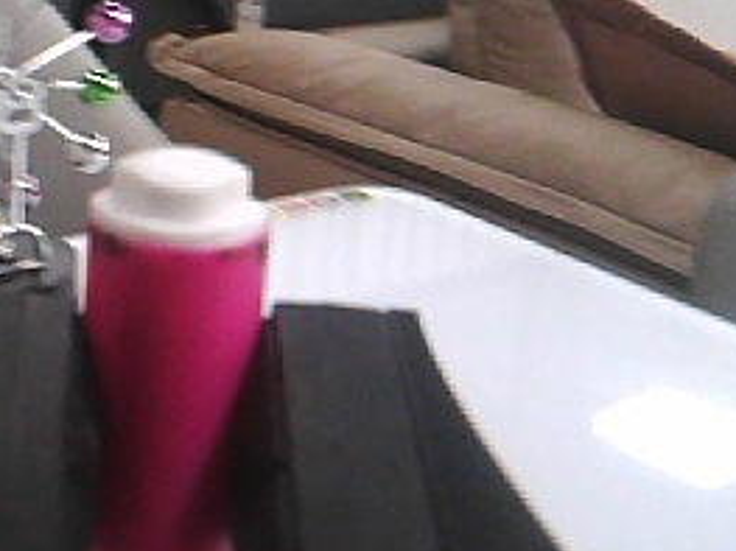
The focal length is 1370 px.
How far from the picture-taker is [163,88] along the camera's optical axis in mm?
1735

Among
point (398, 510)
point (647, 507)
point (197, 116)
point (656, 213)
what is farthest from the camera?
point (197, 116)

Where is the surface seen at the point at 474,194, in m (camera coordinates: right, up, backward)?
(0.108, 0.084, -1.435)

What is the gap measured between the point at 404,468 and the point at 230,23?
6.069 feet

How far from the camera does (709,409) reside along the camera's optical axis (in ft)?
2.391

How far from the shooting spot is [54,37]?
94.5 centimetres

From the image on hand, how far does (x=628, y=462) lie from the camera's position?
668 mm

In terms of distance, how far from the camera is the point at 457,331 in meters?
0.782

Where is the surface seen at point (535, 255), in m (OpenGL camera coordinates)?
(0.106, 0.014, -0.906)

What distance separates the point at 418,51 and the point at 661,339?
1.145 m

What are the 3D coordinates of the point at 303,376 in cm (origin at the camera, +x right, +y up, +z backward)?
(-0.5, -0.7, -10.3)

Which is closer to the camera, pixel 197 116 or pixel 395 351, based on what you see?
pixel 395 351

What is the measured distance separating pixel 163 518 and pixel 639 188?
4.091ft

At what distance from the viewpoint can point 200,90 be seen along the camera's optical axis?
166.9cm

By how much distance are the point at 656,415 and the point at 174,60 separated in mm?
1102

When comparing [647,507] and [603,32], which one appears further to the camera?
[603,32]

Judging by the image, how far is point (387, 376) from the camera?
0.104 m

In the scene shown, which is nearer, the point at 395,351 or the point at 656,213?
the point at 395,351

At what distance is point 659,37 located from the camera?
4.724 feet

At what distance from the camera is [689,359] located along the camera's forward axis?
784 millimetres

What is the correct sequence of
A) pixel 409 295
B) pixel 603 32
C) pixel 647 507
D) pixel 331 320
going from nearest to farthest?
pixel 331 320 → pixel 647 507 → pixel 409 295 → pixel 603 32

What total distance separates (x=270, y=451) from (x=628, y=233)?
4.087 ft
